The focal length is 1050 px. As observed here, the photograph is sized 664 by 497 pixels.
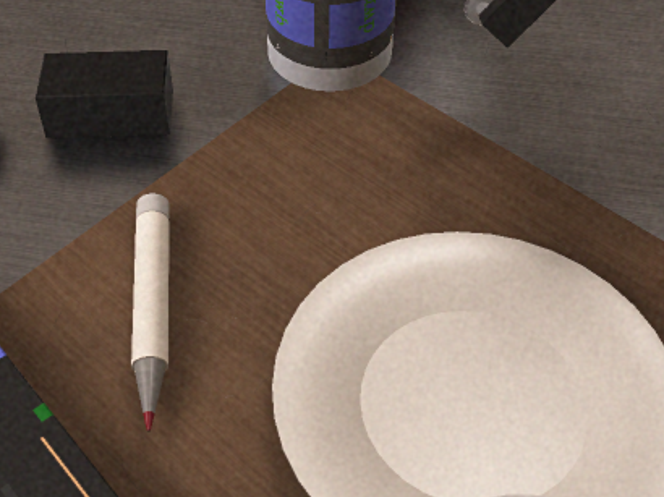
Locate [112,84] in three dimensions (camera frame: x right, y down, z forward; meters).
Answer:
(-0.104, -0.078, 0.491)

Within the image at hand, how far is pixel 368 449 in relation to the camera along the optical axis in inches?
15.66

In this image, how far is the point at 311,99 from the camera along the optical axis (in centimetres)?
52.7

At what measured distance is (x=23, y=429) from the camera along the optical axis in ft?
1.245

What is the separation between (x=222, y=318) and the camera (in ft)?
1.447

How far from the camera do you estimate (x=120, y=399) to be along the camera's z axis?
41.6 centimetres

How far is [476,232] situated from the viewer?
1.552ft

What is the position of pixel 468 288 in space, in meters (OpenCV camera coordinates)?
(0.057, 0.017, 0.443)

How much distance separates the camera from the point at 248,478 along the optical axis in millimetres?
395

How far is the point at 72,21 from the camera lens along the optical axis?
0.565 m

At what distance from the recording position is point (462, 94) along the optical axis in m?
0.531
